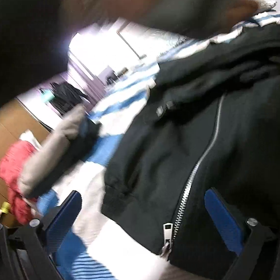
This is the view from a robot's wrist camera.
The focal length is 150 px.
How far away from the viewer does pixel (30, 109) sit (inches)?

about 79.9 in

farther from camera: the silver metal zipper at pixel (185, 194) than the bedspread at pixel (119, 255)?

nope

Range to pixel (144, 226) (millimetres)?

about 145 mm

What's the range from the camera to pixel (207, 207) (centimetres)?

about 9.8 cm

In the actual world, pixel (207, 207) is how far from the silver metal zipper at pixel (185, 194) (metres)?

about 0.031 m

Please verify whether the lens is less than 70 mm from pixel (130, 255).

nope

